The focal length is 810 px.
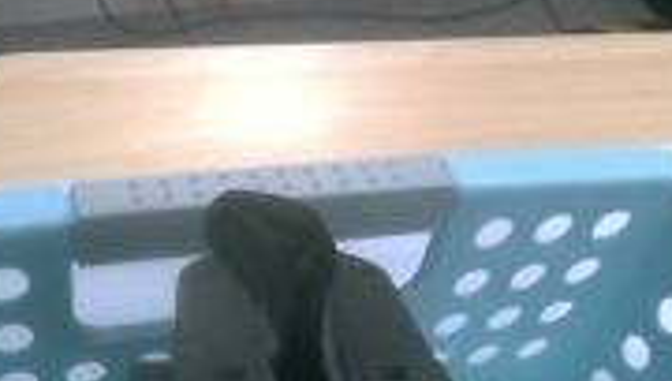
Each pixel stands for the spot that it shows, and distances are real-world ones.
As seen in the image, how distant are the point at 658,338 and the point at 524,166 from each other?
6.0cm

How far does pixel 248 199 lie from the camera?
0.419 ft

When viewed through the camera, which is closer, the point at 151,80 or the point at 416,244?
the point at 416,244

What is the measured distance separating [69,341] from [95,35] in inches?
51.86

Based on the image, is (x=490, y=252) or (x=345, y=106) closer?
(x=490, y=252)

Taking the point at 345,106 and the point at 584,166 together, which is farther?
the point at 345,106

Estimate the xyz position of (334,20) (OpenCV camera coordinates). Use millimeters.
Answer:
(-11, -319, 1595)

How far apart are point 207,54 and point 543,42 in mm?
171

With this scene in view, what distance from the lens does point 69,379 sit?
171 mm

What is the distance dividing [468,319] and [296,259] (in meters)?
0.108

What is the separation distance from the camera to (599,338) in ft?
0.738

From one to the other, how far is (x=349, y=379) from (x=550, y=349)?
0.530 ft

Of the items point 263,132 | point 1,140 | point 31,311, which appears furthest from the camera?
point 263,132

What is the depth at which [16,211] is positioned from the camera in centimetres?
14.2

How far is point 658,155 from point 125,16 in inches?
53.61

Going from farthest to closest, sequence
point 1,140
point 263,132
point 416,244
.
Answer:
point 263,132 → point 1,140 → point 416,244

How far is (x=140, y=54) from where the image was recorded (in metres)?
0.350

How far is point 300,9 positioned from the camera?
159.5 centimetres

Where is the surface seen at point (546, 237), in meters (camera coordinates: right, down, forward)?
(0.047, 0.011, 0.195)

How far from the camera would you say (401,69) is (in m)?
0.386

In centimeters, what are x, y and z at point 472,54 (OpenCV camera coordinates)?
(6.2, -6.3, 40.6)

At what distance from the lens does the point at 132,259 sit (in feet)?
0.506

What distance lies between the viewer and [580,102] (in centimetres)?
39.8
